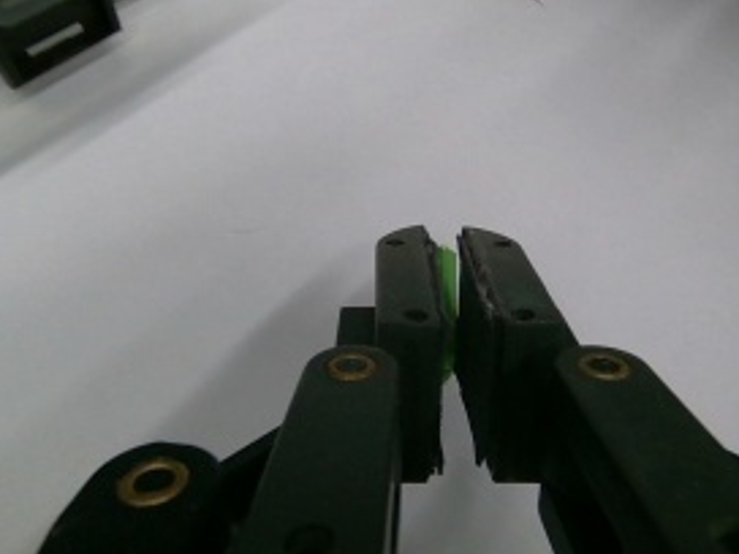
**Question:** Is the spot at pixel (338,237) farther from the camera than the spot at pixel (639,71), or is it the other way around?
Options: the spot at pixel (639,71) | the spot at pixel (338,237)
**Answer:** the spot at pixel (639,71)

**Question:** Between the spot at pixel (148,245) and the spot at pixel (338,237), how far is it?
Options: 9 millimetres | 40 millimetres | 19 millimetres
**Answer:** 40 millimetres

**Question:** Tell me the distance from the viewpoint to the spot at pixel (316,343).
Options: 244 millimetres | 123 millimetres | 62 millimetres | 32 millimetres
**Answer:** 123 millimetres

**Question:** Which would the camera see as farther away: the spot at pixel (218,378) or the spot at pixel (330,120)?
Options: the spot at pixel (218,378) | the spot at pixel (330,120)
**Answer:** the spot at pixel (330,120)

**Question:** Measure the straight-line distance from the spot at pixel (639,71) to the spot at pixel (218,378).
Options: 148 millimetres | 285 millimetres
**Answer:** 148 millimetres

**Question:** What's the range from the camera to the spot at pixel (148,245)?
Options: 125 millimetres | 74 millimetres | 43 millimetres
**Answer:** 125 millimetres

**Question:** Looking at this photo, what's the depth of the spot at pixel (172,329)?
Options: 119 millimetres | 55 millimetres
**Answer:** 119 millimetres

